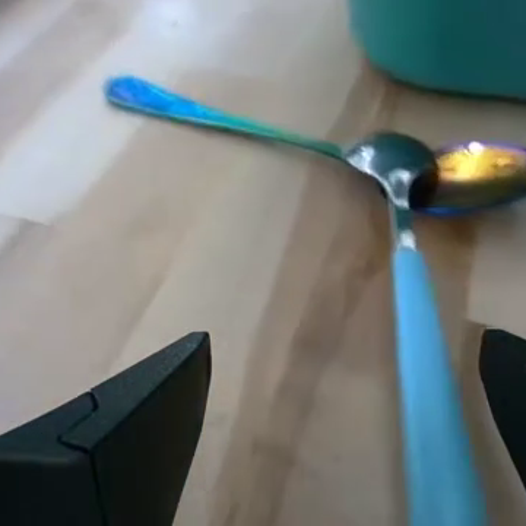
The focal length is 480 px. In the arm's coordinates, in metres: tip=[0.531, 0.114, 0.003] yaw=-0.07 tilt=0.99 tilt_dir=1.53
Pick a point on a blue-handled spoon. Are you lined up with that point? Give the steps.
Blue-handled spoon: pixel (424, 364)
Spot straight below the gripper: (346, 379)
Gap right in the image ≈ 0.019 m
Gap up in the image ≈ -0.002 m
Image right, in the arm's axes = (cos(yaw), sin(yaw)) = (cos(-0.07), sin(-0.07)) = (0.998, -0.070)
Image up, in the arm's axes = (-sin(yaw), cos(yaw)) = (0.070, 0.998)
Move = gap right · image right + gap up · image up = 0.019 · (0.998, -0.070) + (-0.002) · (0.070, 0.998) = (0.019, -0.003) m
Goal = tip + move = (0.531, 0.114) + (0.019, -0.003) = (0.550, 0.111) m
Length of the move = √(0.019² + (-0.003)²) = 0.019 m
Lined up (within 0.02 m)? 0.019 < 0.02, so yes
